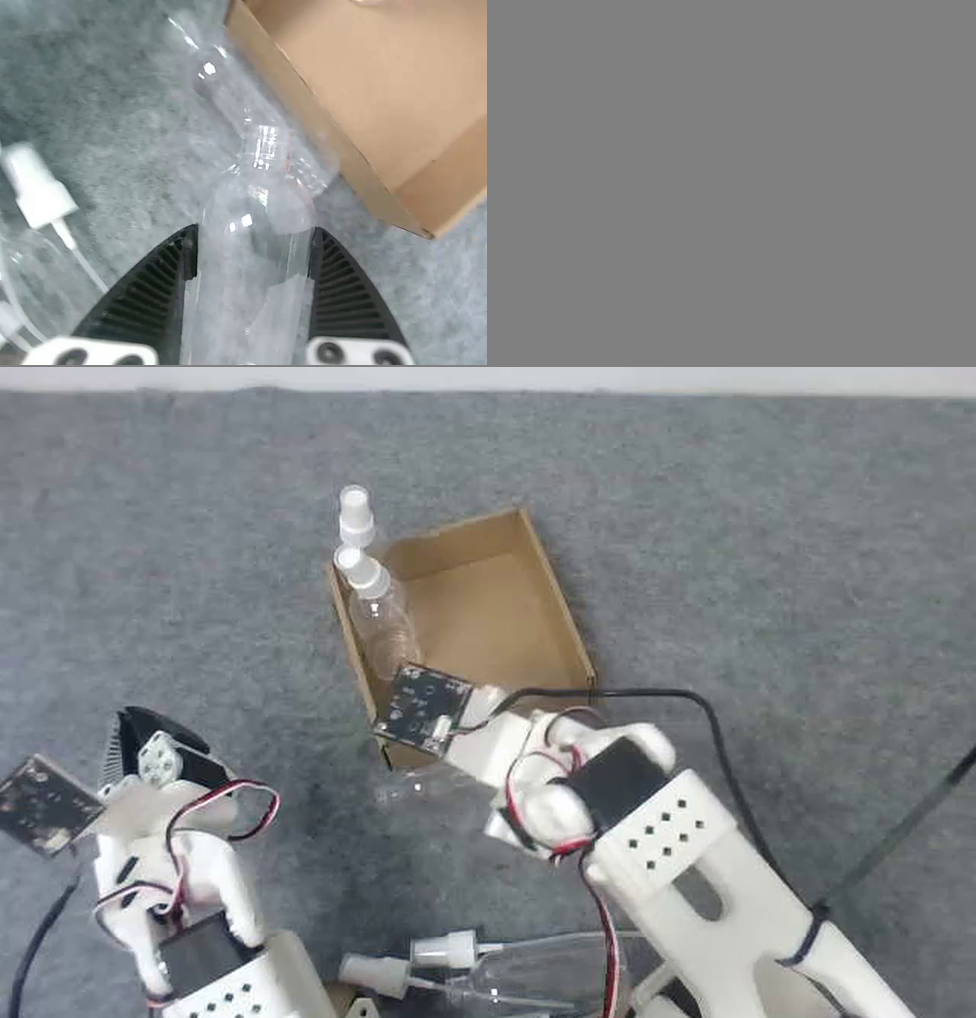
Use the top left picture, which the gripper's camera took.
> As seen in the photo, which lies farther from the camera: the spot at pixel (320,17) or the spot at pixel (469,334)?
The spot at pixel (469,334).
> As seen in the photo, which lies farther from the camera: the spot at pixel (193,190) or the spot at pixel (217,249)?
The spot at pixel (193,190).
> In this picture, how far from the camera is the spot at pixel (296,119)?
Approx. 8.3 inches.
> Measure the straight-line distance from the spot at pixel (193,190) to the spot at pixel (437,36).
Approx. 7.0 inches.
